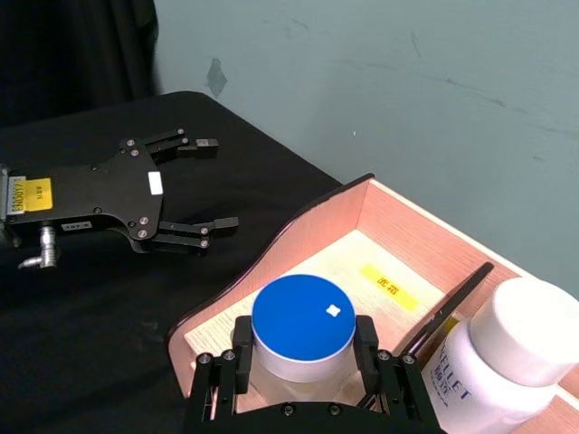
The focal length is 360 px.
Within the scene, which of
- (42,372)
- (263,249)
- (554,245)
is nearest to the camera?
(263,249)

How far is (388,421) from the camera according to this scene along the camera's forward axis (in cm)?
10.0

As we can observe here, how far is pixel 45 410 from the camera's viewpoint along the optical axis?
263 millimetres

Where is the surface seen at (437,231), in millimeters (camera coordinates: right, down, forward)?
(107, 10, 254)

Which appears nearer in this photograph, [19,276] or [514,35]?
[514,35]

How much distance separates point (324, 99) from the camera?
0.488 m

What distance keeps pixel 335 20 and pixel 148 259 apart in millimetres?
351

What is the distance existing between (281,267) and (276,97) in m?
0.375

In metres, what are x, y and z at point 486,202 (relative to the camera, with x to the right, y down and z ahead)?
(0.209, -0.016, 0.373)

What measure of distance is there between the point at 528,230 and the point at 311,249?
23.1 centimetres

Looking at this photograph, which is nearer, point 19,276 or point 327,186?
point 19,276

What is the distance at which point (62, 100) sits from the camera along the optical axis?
0.838 m

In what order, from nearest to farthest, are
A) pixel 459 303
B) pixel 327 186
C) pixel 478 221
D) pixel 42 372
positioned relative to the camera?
1. pixel 459 303
2. pixel 42 372
3. pixel 478 221
4. pixel 327 186

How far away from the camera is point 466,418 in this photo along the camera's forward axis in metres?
0.156

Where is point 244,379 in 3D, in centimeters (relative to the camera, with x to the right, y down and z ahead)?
(-1.6, 6.2, 13.5)

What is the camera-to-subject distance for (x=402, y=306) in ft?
0.850

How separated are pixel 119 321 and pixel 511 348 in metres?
0.308

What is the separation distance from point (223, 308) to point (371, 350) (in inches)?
4.98

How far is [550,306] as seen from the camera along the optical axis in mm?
132

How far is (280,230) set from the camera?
24.5 cm

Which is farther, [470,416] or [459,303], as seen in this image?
[459,303]

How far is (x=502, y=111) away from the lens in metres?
0.326
